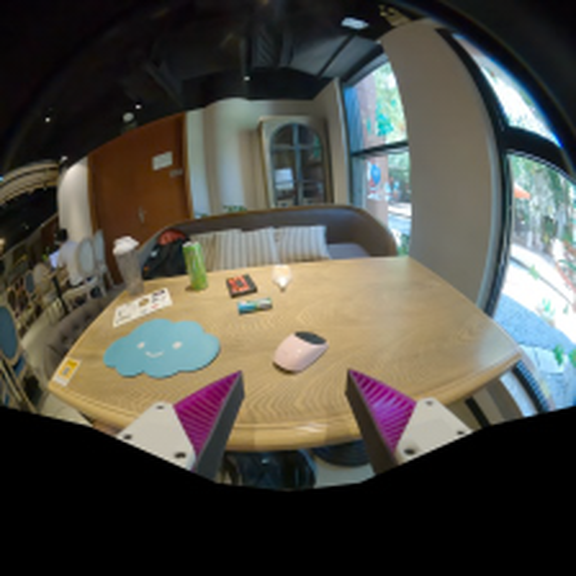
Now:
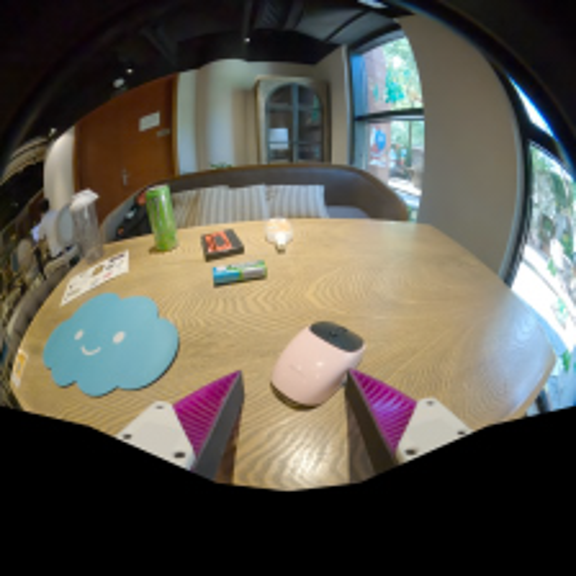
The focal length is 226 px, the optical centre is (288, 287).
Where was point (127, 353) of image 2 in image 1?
[185, 353]
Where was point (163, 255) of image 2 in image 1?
[198, 293]
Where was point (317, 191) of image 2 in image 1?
[318, 231]
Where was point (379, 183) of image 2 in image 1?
[373, 220]
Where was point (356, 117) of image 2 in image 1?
[352, 152]
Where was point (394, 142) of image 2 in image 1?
[388, 175]
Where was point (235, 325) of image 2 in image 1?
[253, 335]
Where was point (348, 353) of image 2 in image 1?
[315, 345]
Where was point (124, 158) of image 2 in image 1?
[140, 195]
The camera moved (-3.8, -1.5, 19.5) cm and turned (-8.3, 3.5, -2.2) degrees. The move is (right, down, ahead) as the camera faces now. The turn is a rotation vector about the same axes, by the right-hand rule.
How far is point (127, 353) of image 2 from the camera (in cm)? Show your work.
In image 1: (185, 353)
Lens distortion: too large to triangulate
Estimated depth ≈ 21.7 cm
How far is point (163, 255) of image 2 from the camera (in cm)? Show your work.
In image 1: (198, 293)
Lens distortion: too large to triangulate
Estimated depth ≈ 44.9 cm
